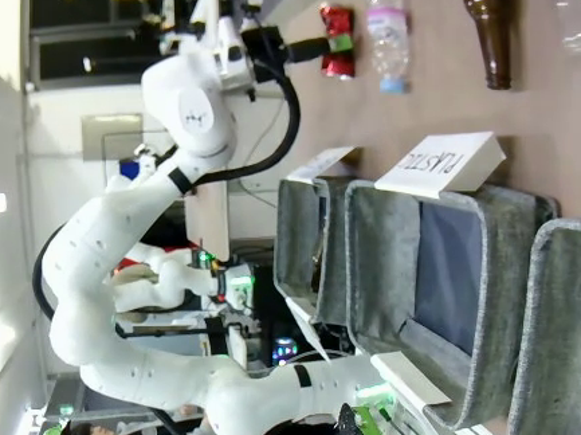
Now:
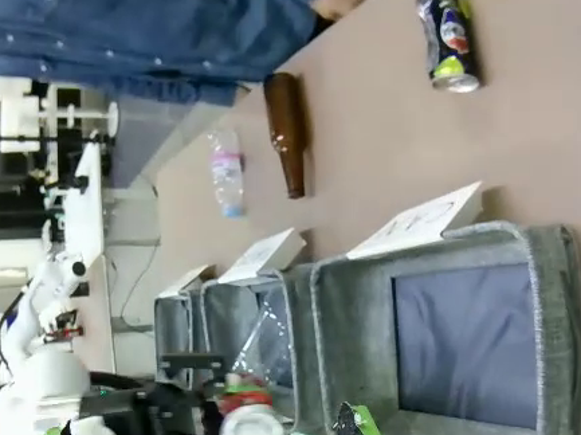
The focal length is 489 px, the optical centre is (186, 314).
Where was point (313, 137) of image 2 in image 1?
[522, 5]
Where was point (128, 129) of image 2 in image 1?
out of view
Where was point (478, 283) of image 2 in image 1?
out of view
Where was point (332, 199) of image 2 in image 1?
[551, 104]
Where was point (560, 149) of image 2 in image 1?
out of view
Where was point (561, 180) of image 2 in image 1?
out of view
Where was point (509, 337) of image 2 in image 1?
out of view
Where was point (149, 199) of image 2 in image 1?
hidden
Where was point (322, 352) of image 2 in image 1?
[526, 355]
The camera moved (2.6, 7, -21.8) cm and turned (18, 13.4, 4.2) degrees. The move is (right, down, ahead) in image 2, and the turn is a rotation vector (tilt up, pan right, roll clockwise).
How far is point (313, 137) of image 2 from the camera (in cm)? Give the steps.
In image 1: (522, 5)
Lens distortion: too large to triangulate
Estimated depth ≈ 67.1 cm
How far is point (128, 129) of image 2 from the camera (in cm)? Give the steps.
In image 1: out of view, so can't triangulate
Estimated depth ≈ 438.9 cm
